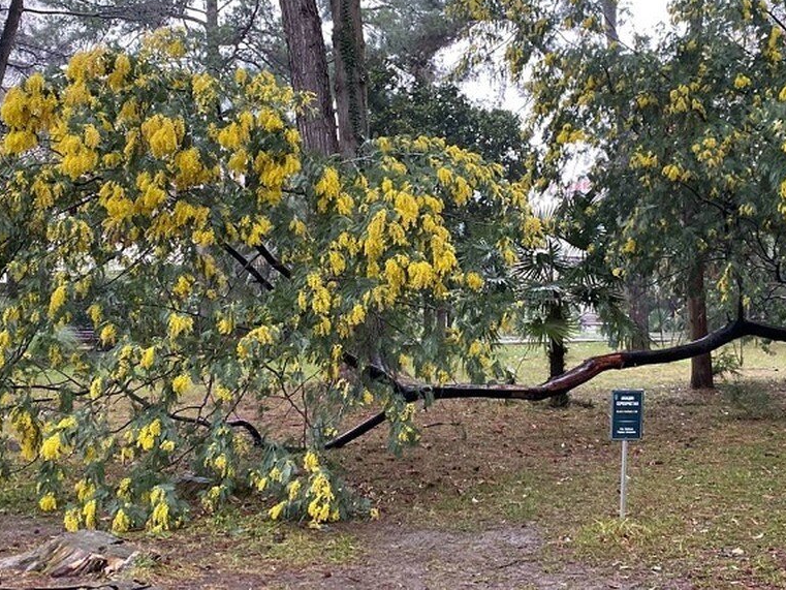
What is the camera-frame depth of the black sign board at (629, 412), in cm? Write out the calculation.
Edge pixels: (627, 389), (626, 441)
Physical span across the line of sight: about 29.2 cm
Apparent span = sqrt((627 - 626)^2 + (441 - 389)^2) = 52 px
Focal length: about 930 px
Depth = focal length * physical span / apparent span = 930 * 29.2 / 52 = 522.2 cm
